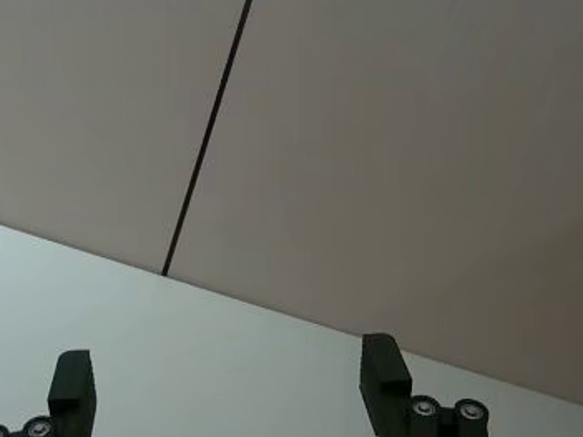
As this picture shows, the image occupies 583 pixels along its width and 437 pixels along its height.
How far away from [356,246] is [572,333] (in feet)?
0.607

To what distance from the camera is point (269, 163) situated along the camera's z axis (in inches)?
18.89

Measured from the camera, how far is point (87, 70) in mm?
446

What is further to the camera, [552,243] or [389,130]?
[552,243]

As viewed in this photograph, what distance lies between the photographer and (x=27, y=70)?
446 millimetres

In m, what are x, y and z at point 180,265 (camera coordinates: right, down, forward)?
(-0.089, 0.037, 0.520)

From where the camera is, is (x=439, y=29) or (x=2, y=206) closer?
(x=439, y=29)

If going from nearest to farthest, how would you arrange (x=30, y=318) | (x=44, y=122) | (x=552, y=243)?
1. (x=30, y=318)
2. (x=44, y=122)
3. (x=552, y=243)

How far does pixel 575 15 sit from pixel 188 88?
0.256 m

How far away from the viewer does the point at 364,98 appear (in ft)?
1.497

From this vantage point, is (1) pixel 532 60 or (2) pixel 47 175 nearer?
(1) pixel 532 60

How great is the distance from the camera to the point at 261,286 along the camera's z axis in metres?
0.530

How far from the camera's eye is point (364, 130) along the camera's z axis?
46.8 centimetres

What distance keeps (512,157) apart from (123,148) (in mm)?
277

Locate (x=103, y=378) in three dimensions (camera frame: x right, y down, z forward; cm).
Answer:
(-11.9, 10.1, 40.9)

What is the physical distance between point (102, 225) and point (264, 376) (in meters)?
0.170

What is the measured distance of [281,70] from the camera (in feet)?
1.468

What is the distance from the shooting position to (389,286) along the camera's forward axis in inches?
20.79

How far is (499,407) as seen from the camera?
53.7cm

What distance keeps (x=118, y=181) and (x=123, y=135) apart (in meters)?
0.039

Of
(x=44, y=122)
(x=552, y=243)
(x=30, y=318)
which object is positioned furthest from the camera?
(x=552, y=243)

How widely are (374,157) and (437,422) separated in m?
0.339

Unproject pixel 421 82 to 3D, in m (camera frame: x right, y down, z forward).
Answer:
(0.087, -0.093, 0.451)
